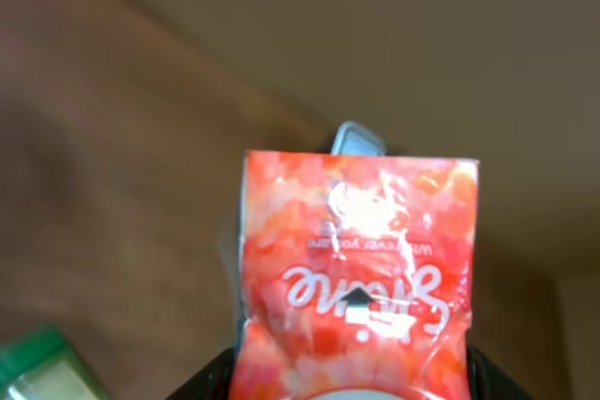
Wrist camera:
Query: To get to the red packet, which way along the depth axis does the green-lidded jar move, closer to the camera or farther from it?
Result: closer
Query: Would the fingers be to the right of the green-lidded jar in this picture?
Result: yes
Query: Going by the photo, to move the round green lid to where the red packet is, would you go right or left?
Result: right
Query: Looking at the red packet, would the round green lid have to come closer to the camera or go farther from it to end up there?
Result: closer
